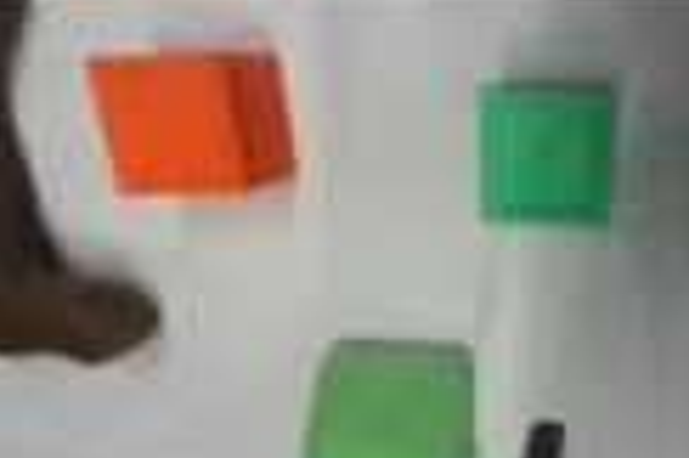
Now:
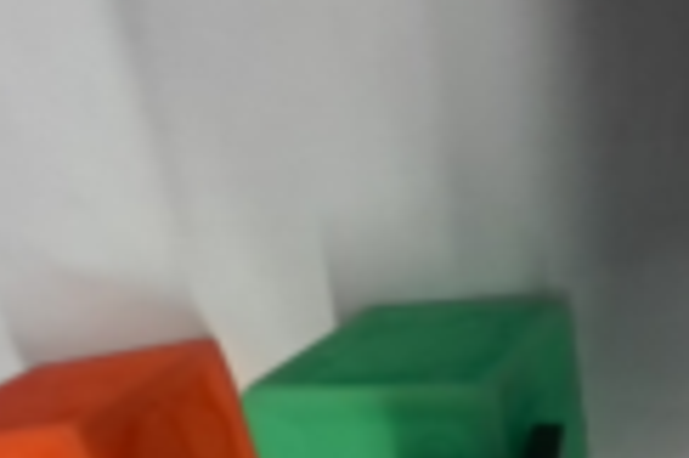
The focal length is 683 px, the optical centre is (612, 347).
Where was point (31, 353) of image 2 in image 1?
[162, 49]
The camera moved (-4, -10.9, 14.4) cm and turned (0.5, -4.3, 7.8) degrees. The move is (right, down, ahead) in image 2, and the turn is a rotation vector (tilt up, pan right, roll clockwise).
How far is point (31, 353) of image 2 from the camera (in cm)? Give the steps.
Match in image 1: (162, 49)
Lens distortion: small
Without the rotation = (162, 49) rotated by (-0.5, 4.3, -7.8) degrees = (200, 127)
Parallax in y = 127 − 353 = -226 px
Pixels from centre = 127 − 347 = -220 px
Depth = (focal length × move down − pixels from centre × move ahead) ÷ parallax = (683 × (-10.9) − (-220) × 14.4) ÷ (-226) = (-7444.7 − (-3168)) ÷ (-226) = -4276.7 ÷ (-226) = 18.9 cm
